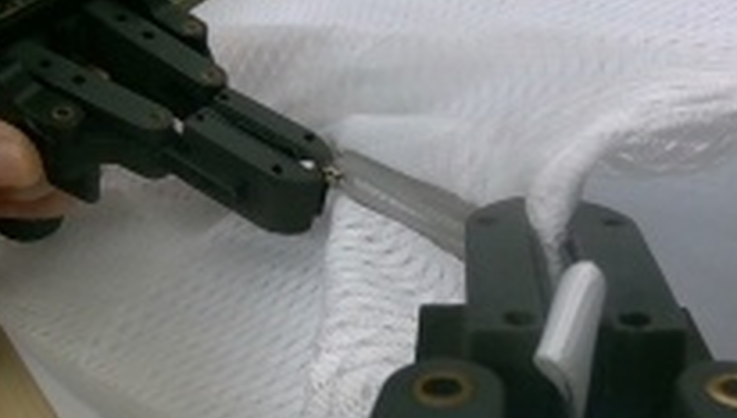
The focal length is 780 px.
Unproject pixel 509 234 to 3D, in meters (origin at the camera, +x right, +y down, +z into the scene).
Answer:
(0.019, 0.003, 0.104)

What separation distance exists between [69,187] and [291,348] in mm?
85

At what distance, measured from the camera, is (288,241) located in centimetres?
26.7

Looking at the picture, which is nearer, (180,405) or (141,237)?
(180,405)

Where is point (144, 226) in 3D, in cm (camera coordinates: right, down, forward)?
(-8.2, 0.7, 30.4)

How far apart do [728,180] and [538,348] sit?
6.46 inches

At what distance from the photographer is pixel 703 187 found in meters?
0.218

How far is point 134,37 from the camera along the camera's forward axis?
0.242m

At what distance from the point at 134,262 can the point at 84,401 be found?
52 mm

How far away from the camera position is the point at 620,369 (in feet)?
0.252

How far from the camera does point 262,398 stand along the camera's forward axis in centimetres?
22.7

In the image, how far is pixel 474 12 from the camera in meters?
0.329

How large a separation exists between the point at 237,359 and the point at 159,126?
0.074 m

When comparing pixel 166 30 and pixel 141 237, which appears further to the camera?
pixel 141 237

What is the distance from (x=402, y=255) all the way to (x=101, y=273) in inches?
5.82

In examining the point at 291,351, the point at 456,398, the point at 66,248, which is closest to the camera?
the point at 456,398

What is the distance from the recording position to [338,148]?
23.7 centimetres

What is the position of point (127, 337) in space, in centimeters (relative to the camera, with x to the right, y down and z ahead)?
(-7.9, 4.3, 27.2)

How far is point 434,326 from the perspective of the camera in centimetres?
8.8

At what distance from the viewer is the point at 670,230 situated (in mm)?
213

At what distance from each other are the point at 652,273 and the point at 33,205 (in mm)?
232

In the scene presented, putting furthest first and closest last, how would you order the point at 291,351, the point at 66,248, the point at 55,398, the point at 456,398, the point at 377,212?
the point at 66,248 → the point at 55,398 → the point at 291,351 → the point at 377,212 → the point at 456,398

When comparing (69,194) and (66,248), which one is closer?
(69,194)
